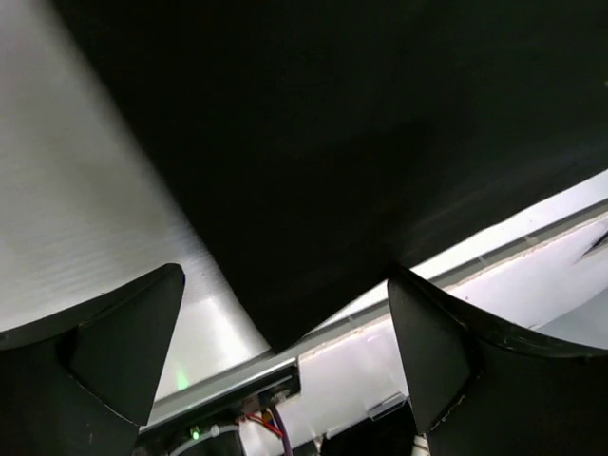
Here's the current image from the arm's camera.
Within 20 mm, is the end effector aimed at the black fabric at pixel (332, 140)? no
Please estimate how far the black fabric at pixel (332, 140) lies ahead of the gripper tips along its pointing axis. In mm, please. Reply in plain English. 34 mm from the fingertips.
